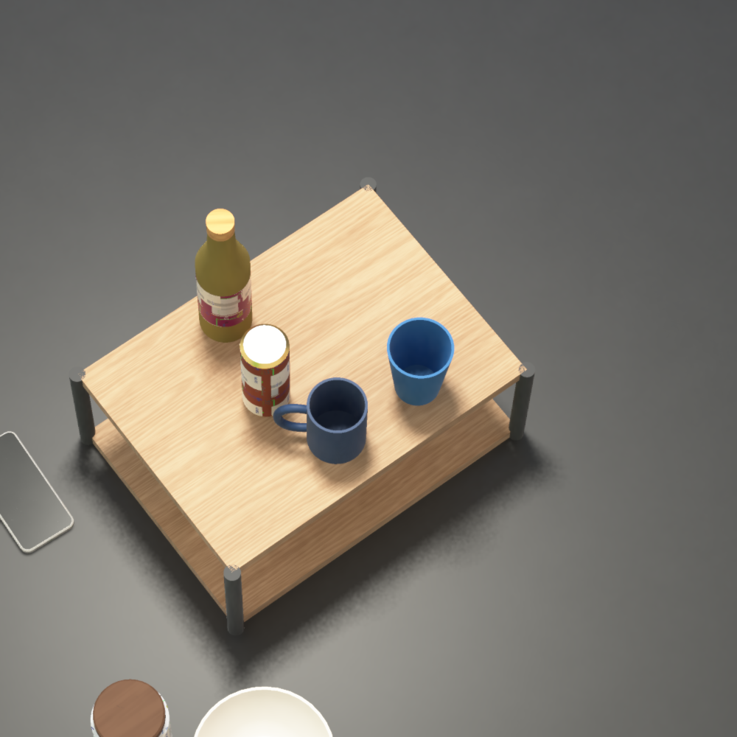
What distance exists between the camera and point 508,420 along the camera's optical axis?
3.193 metres

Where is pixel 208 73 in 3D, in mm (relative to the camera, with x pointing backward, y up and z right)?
(-3405, 369, -201)

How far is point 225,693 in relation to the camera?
3059mm

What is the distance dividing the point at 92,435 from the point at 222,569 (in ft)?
0.739

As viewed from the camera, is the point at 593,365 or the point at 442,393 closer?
the point at 442,393

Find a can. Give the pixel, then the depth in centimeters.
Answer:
(264, 369), 289.7 centimeters

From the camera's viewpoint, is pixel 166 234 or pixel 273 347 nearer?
pixel 273 347

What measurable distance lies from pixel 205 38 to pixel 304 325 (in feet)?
1.751

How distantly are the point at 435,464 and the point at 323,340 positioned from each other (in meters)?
0.223

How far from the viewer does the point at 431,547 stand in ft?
10.301

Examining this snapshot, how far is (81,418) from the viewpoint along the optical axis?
3.117 metres

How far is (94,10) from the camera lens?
3.440 metres

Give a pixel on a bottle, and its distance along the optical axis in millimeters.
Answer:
(223, 281), 2920 millimeters

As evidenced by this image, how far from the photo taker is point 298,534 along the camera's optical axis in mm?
3125

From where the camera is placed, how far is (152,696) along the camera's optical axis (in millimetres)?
2923

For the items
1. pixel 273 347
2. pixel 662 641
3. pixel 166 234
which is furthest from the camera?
pixel 166 234

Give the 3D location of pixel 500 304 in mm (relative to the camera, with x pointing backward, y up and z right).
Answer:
(-3275, 77, 159)

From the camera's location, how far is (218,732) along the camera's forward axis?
302.1cm

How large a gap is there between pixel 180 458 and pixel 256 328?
0.605ft
